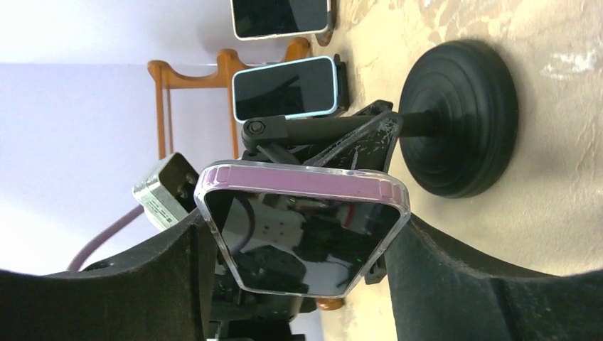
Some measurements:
I'd like the distance from the camera to the spot at 146,74.
a: 28.6 inches b: 62.7 inches
a

From this vantage point, how far off is the spot at 151,50?
a: 26.7 inches b: 52.7 inches
a

Looking at this photo, is the spot at 426,229 farther from the camera than the spot at 248,247?
a: Yes b: No
b

The spot at 410,273 or the spot at 541,15, which one's closer?
a: the spot at 410,273 b: the spot at 541,15
a

Quick one: depth of the spot at 340,300?
a: 20.9 inches b: 12.4 inches
a

Tell me how far it is between the spot at 340,300 and the spot at 248,247.
a: 5.1 inches b: 9.5 inches c: 17.6 inches
c

The spot at 410,273 from the spot at 426,229, distance?
a: 0.7 inches b: 1.2 inches
a

